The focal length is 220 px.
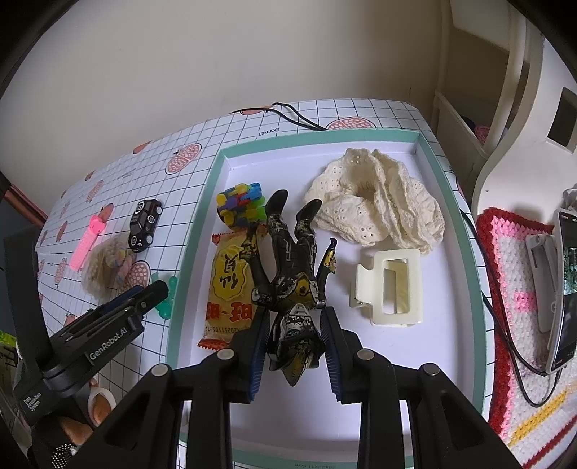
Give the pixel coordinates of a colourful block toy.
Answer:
(241, 201)

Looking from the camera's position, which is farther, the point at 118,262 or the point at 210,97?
the point at 210,97

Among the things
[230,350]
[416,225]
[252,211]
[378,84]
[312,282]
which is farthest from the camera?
[378,84]

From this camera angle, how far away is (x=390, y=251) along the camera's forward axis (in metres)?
0.15

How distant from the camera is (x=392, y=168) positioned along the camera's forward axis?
154 millimetres

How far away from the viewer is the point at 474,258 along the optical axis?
5.22 inches

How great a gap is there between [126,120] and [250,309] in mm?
531

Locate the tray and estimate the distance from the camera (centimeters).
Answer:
(194,231), 19.4 centimeters

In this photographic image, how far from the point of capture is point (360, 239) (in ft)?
0.54

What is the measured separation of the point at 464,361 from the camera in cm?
12.3

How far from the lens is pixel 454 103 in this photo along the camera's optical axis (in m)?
0.28

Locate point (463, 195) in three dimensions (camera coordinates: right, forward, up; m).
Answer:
(0.198, 0.194, 0.067)

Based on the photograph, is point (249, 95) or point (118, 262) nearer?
point (118, 262)

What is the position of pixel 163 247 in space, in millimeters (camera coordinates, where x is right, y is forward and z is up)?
(-150, 229, 7)

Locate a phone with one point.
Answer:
(567, 288)

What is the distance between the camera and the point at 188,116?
376 millimetres

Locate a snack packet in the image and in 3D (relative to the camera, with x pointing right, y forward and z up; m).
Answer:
(230, 284), at (-0.045, 0.160, -0.023)

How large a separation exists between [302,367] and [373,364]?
3.9cm

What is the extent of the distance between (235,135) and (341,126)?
0.16m

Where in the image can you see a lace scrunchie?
(379, 201)

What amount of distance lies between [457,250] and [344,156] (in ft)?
0.45

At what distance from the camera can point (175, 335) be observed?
0.510 feet
